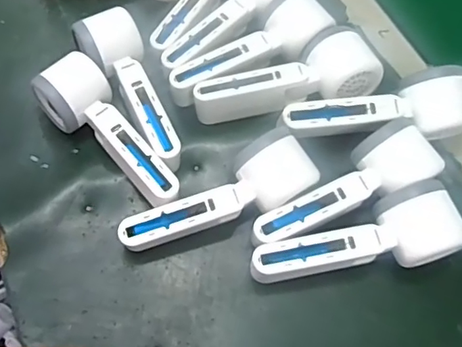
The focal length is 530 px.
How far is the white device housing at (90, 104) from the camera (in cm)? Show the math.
Endpoints: (55, 62), (157, 205)
Real size: about 15.6 cm
Apparent size = sqrt((157 - 55)^2 + (205 - 62)^2) = 176 px
Distance = focal length * real size / apparent size = 530 * 15.6 / 176 = 47.0 cm
